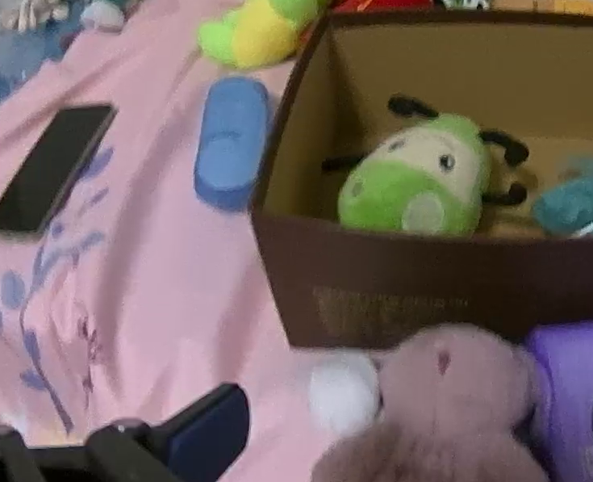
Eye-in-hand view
**Question:** Tell me the distance from the viewpoint to the blue case located at (x=231, y=145). No need to be exact. Say it as you would aloud.
**Answer:** Eighteen inches.

**Question:** Tell me the distance from the viewpoint to the black phone located at (x=50, y=169). No need to be exact. Say it as you would aloud.
**Answer:** Twenty-one inches.

**Question:** Tell me the distance from the viewpoint to the brown cardboard box located at (x=574, y=274). No need to be exact. Say it as you would aloud.
**Answer:** Ten inches.

**Question:** Tell me the distance from the viewpoint to the spot at (x=419, y=469). No need to be exact. Say it as you would aloud.
**Answer:** Nine inches.

**Question:** Tell me the distance from the viewpoint to the green-yellow plush located at (x=276, y=4). No need to be exact. Say it as you would aloud.
**Answer:** Twenty-two inches.

